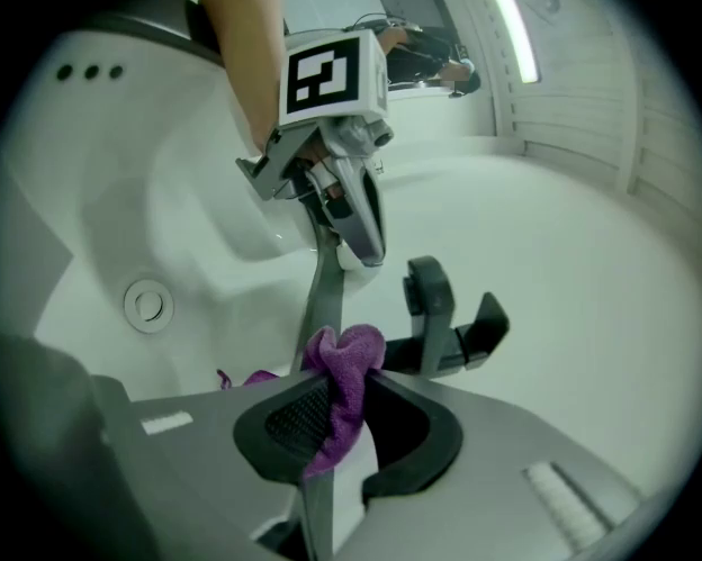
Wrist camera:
### What's the range from the camera to the faucet seen at (440, 319)? (in cm) No need to be exact.
8 cm

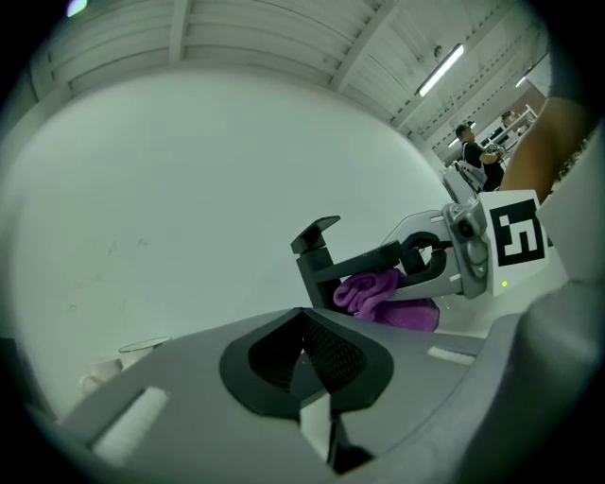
### What's the range from the camera to the faucet seen at (317, 260)? (in cm) No need to be exact.
20 cm

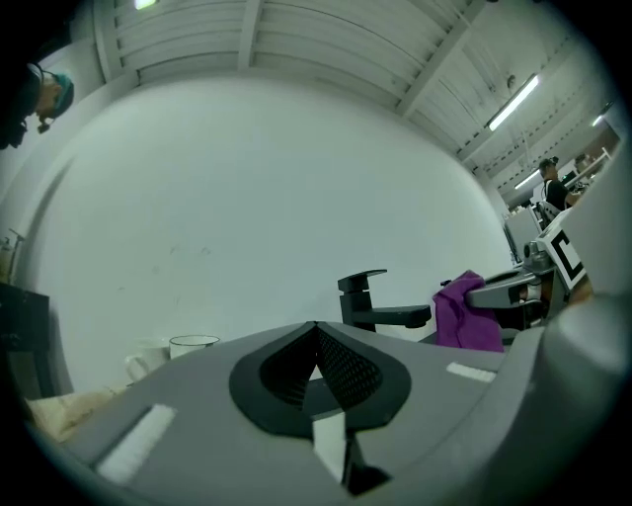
### What's the range from the camera to the faucet seen at (356, 307)? (in cm) No need to be exact.
23 cm

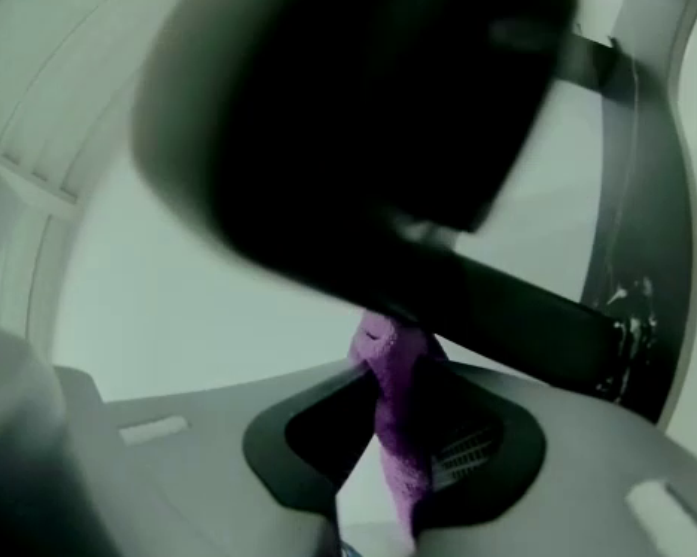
### What's the range from the camera to point (250, 276)? (in cm) No need to be exact.
24 cm

